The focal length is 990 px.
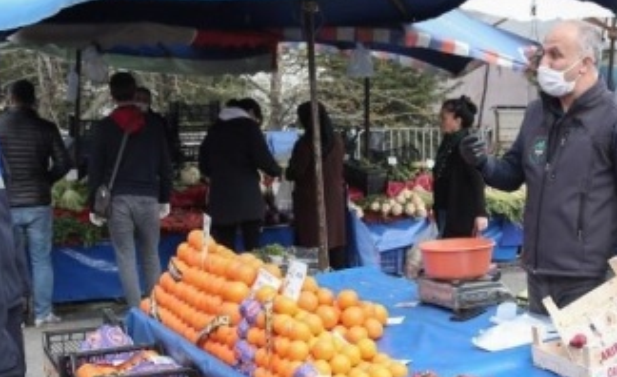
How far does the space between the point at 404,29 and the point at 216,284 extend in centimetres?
442

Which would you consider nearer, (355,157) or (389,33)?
(389,33)

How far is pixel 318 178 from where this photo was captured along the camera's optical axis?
593 cm

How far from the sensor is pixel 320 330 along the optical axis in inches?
155

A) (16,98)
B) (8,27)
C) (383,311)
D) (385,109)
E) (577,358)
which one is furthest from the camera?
(385,109)

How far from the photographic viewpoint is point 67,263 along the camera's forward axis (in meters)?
9.23

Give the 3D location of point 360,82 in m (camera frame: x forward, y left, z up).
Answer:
(17.39, -0.93, 1.85)

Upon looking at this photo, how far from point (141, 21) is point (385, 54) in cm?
326

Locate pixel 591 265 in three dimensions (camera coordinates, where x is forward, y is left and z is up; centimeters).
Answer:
(411, -120, -33)

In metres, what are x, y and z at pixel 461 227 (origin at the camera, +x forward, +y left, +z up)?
(7.81, -1.23, -0.31)

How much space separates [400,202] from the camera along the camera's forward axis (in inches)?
403

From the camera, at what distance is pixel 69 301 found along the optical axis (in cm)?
934

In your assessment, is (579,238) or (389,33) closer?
(579,238)

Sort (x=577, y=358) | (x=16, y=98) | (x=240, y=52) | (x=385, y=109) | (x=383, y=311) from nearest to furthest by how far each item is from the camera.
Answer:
(x=577, y=358), (x=383, y=311), (x=16, y=98), (x=240, y=52), (x=385, y=109)

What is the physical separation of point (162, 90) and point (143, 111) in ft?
28.1

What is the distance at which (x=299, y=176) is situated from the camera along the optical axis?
28.3 ft

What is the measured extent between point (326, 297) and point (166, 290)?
1366 millimetres

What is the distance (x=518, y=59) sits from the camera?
371 inches

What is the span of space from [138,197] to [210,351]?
388cm

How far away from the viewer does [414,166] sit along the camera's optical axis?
1108cm

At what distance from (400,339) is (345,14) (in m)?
4.66

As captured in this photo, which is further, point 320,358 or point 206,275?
point 206,275

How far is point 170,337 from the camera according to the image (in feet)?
16.2
